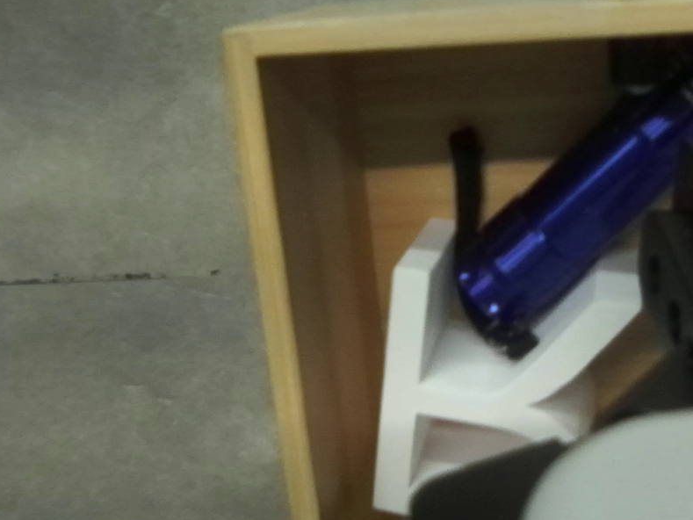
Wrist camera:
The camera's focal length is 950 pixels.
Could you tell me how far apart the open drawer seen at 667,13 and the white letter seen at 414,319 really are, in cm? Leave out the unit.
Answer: 9.7
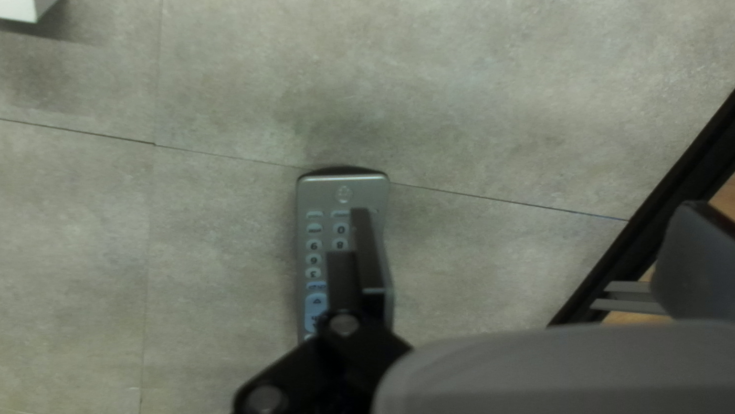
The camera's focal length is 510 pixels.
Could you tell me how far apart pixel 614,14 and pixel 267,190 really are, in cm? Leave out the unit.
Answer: 19.6
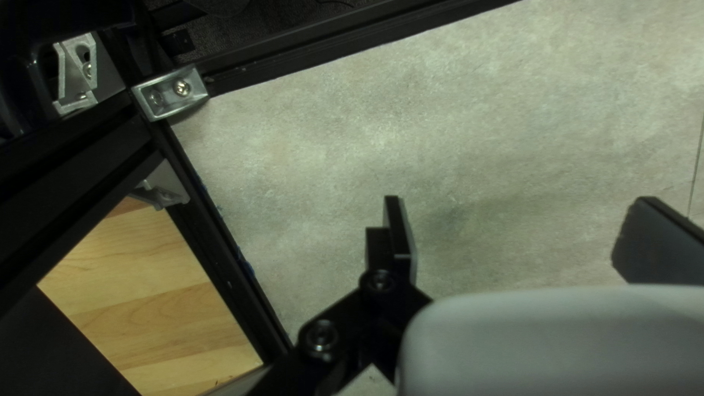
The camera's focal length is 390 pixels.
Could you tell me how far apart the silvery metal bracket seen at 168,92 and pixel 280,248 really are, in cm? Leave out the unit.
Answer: 12.3
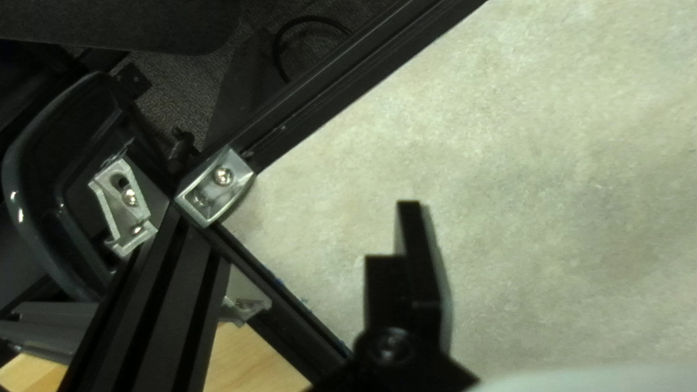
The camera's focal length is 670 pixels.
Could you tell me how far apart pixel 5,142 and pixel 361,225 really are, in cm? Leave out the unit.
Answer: 70.6
